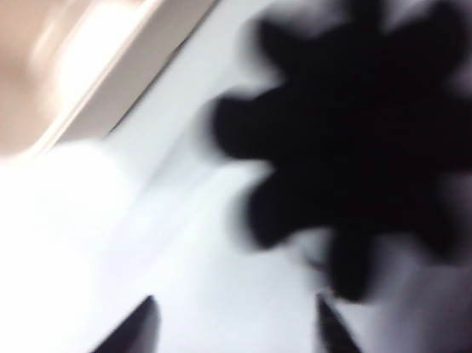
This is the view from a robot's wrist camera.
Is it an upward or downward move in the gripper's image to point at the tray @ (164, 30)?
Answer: I'd say up.
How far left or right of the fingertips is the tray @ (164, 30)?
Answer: Roughly 3.7 cm left for the tray @ (164, 30).
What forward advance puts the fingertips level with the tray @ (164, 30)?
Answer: Around 9.9 cm forward.
